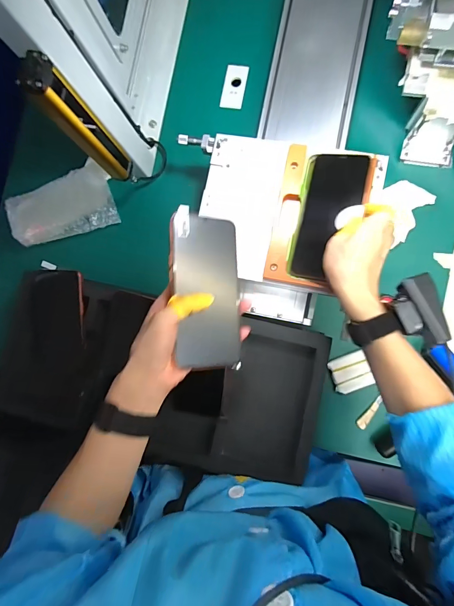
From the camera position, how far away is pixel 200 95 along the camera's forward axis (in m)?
0.610

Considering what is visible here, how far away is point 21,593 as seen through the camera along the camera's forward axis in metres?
0.199

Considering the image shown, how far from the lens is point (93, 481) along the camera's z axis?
0.320 m

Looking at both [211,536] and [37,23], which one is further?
[37,23]

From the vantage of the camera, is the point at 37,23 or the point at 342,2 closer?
the point at 37,23

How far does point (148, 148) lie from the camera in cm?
60.4

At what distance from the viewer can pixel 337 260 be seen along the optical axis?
0.369 m

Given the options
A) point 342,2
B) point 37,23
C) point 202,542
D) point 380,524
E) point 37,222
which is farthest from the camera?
point 37,222

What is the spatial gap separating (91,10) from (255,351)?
19.19 inches

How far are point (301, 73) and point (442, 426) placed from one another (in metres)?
0.494

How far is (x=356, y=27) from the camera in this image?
49.4cm

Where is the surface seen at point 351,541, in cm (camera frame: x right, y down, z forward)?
(12.0, 22.9, 33.2)

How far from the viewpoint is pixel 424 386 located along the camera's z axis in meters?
0.322

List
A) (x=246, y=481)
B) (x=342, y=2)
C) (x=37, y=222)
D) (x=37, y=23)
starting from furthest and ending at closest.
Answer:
(x=37, y=222)
(x=342, y=2)
(x=246, y=481)
(x=37, y=23)

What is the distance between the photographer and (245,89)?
0.601 meters

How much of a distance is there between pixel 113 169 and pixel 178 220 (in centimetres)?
17.4

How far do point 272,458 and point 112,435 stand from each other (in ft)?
0.810

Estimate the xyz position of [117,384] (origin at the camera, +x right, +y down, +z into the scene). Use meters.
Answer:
(-0.105, 0.078, 0.334)

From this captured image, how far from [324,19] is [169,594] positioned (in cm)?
66.4

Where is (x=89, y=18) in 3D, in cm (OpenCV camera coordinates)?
(-16.9, -35.0, 42.6)

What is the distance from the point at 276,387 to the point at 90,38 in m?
0.514

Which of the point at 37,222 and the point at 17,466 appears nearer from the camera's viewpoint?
the point at 17,466

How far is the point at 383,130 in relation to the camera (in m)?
0.555
